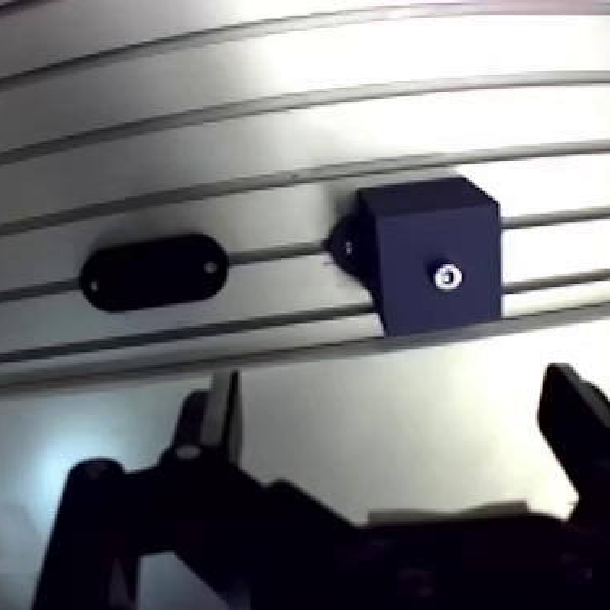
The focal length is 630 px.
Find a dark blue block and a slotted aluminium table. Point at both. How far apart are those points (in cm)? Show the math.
Dark blue block: at (427, 260), depth ≈ 35.2 cm
Slotted aluminium table: at (247, 99), depth ≈ 37.7 cm
Gap in the image plane ≈ 14.8 cm
Depth gap = 37.7 - 35.2 = 2.5 cm
Total distance = √(gap in the image plane² + depth gap²) = √(14.8² + 2.5²) = 15.0 cm
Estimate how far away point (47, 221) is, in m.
0.413
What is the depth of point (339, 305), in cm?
43.9
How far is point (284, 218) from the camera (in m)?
0.412
